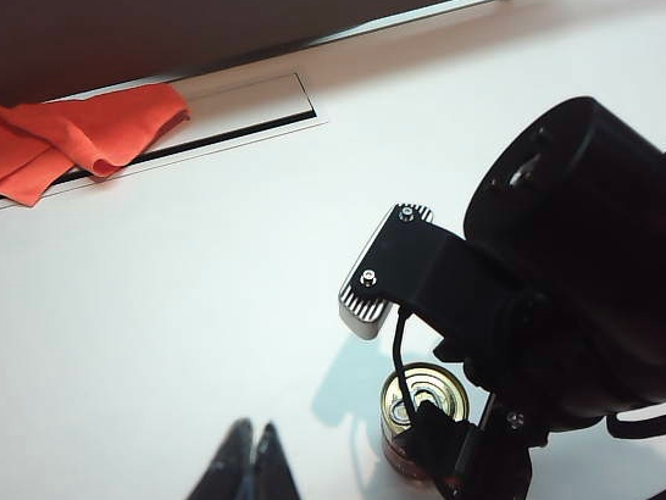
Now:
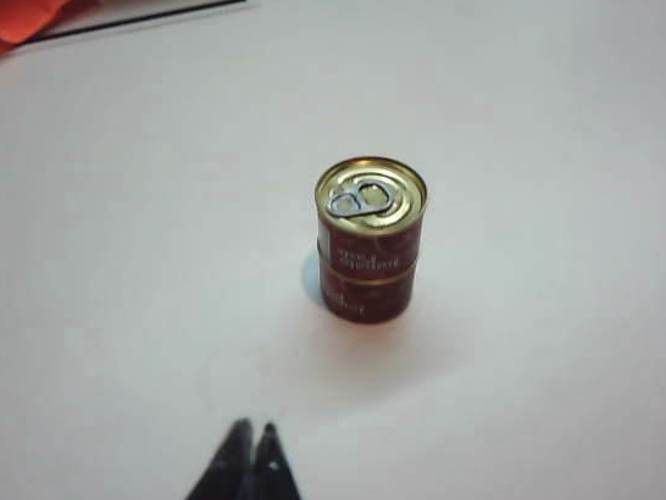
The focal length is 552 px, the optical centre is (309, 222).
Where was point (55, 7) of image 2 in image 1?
[155, 130]
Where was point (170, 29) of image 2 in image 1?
[250, 150]
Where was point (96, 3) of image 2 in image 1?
[187, 118]
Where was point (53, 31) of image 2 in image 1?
[151, 149]
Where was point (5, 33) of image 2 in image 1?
[115, 159]
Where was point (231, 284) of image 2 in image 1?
[311, 433]
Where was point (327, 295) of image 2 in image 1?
[388, 455]
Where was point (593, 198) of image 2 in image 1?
hidden
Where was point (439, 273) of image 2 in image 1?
hidden
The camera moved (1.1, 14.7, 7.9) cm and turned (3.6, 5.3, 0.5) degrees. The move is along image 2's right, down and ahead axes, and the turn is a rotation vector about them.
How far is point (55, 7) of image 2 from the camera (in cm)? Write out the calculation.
Same point in image 1: (155, 130)
Lens distortion: small
With the camera's turn undone = (155, 130) rotated by (-3.6, -5.3, -0.5) degrees = (99, 165)
Disparity in y = 165 − 7 = 158 px
Pixels from centre = 165 − 222 = -57 px
Depth = (focal length × move down − pixels from centre × move ahead) ÷ disparity = (552 × 14.7 − (-57) × 7.9) ÷ 158 = (8114.4 − (-450.3)) ÷ 158 = 8564.7 ÷ 158 = 54.2 cm
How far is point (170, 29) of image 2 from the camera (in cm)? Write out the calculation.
Same point in image 1: (250, 150)
Lens distortion: small
With the camera's turn undone = (250, 150) rotated by (-3.6, -5.3, -0.5) degrees = (198, 185)
Disparity in y = 185 − 29 = 156 px
Pixels from centre = 185 − 222 = -37 px
Depth = (focal length × move down − pixels from centre × move ahead) ÷ disparity = (552 × 14.7 − (-37) × 7.9) ÷ 156 = (8114.4 − (-292.3)) ÷ 156 = 8406.7 ÷ 156 = 53.9 cm
